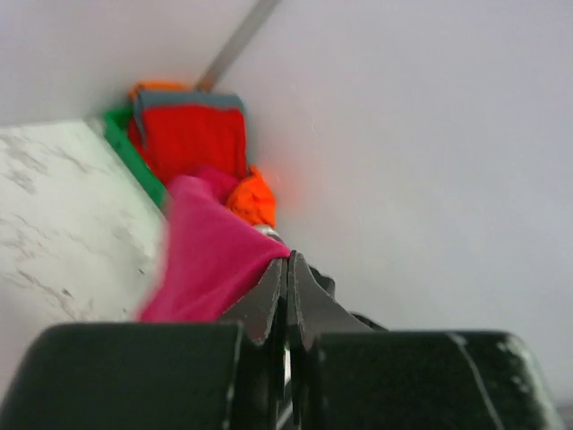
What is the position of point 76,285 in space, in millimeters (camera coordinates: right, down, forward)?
(-352, 113, 568)

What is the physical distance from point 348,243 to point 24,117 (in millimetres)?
684

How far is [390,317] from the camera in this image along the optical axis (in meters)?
0.817

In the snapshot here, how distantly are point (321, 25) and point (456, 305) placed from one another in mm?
636

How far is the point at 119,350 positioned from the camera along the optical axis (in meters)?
0.032

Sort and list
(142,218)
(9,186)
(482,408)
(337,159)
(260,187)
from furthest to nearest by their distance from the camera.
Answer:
1. (260,187)
2. (337,159)
3. (142,218)
4. (9,186)
5. (482,408)

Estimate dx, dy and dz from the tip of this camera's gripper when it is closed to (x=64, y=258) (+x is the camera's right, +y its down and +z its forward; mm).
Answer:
(-374, 51, 427)

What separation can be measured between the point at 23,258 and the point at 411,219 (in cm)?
69.1

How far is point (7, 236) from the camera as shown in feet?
1.756

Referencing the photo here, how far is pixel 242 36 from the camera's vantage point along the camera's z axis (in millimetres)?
779

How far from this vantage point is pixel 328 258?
2.805 feet

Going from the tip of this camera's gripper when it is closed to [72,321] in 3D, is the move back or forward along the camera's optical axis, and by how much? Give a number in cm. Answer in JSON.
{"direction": "forward", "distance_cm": 39.1}

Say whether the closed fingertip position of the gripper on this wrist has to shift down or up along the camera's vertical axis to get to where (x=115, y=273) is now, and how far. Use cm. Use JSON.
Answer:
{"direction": "down", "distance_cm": 8.3}

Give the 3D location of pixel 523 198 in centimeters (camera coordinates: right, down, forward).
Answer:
(40.8, -3.1, 61.2)

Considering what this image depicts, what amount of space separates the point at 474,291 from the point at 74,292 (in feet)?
2.407

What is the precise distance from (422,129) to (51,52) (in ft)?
2.092

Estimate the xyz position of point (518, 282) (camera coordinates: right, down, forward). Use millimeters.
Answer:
(429, 125, 657)

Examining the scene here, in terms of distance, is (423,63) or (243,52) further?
(243,52)

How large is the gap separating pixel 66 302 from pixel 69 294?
0.045 ft

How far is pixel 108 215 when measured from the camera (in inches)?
26.16

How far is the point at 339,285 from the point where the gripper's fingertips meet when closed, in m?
0.738

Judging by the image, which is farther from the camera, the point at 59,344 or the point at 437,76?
the point at 437,76

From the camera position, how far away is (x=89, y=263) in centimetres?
59.9

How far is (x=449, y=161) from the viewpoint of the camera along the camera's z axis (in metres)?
0.654

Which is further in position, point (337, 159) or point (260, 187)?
point (260, 187)

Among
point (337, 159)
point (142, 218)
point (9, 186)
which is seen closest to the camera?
point (9, 186)

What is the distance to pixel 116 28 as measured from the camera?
571mm
